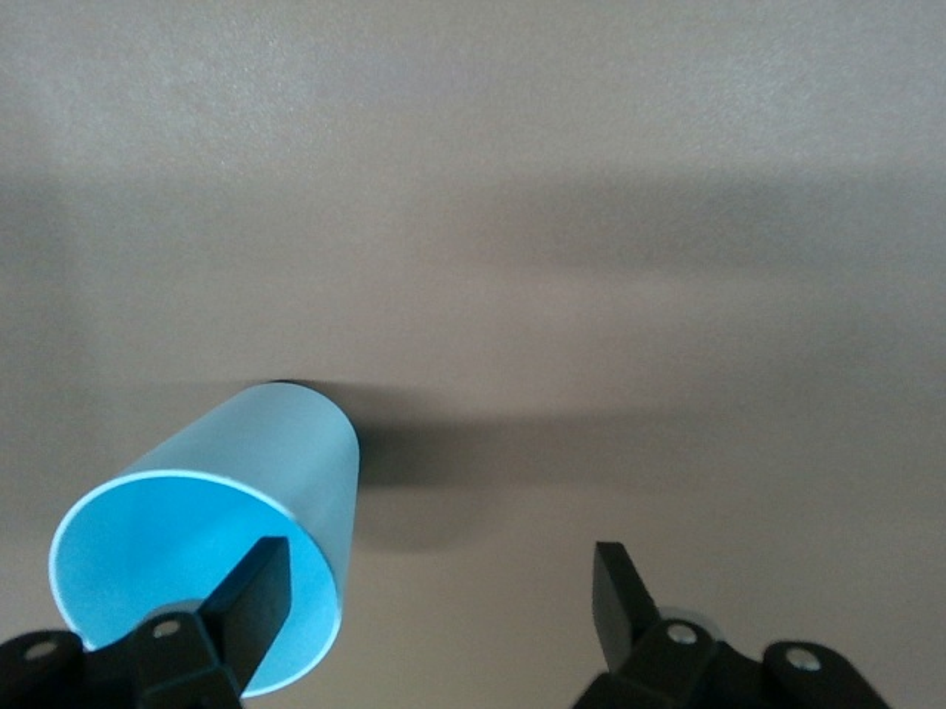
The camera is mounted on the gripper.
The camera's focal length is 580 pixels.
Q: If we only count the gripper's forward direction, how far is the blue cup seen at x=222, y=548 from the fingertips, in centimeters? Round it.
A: 4 cm
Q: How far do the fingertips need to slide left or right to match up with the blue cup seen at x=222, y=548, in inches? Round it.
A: Left: 3 in
